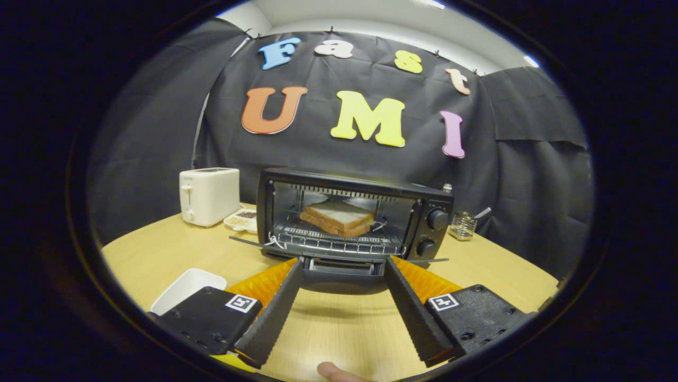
Depth of the smooth boxy toaster located at [208, 195] from the viewer? A rough figure will do. Reply in plain English. 36 centimetres.
What's the camera's distance to the spot at pixel [257, 78]? A rough figure will do. Reply in plain English. Estimated at 62 centimetres.
What distance is the spot at pixel [431, 183] from the camera at? A rough figure will do. Reply in plain English. 77 centimetres, roughly.
How far from the camera would you say the spot at pixel [427, 185] is? A rough figure will do. Reply in plain English. Close to 77 centimetres.
Q: distance between the smooth boxy toaster located at [208, 195] and the spot at pixel [246, 103]? A rough figure will do. Reply in plain English. About 60 centimetres, straight-line.
At what distance from the camera does the spot at pixel [219, 160] appear? A rough figure will do. Reply in plain English. 64 centimetres or so.
Checking: how far is the spot at pixel [246, 103] from my camera right now? A rough figure will do. Reply in plain English. Maybe 63 centimetres.
